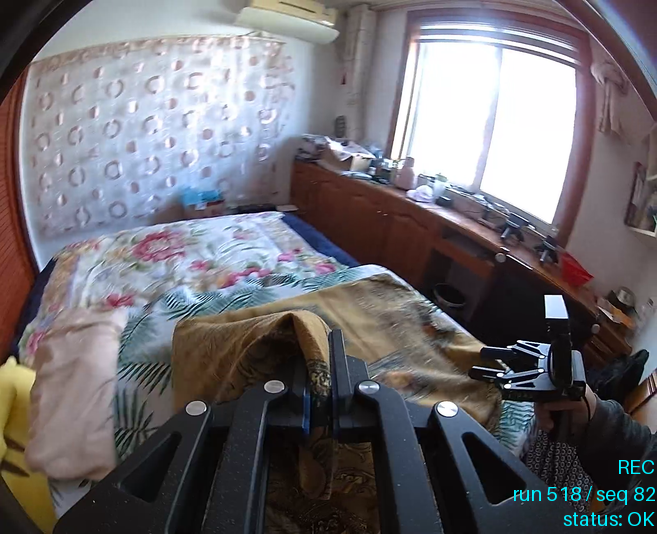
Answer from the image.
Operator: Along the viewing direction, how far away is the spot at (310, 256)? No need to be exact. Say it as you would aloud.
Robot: one thousand one hundred twenty-nine millimetres
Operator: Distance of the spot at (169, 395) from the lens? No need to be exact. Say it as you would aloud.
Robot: two hundred thirty millimetres
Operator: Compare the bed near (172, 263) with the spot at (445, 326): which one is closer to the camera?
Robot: the spot at (445, 326)
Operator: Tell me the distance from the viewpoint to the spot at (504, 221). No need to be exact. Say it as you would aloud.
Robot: one thousand one hundred eighty millimetres
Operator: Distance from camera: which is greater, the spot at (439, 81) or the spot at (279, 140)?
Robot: the spot at (279, 140)
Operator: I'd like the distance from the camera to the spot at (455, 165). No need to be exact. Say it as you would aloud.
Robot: one thousand four hundred seventy millimetres
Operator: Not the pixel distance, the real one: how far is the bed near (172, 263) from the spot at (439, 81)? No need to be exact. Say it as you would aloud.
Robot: two thousand forty-nine millimetres
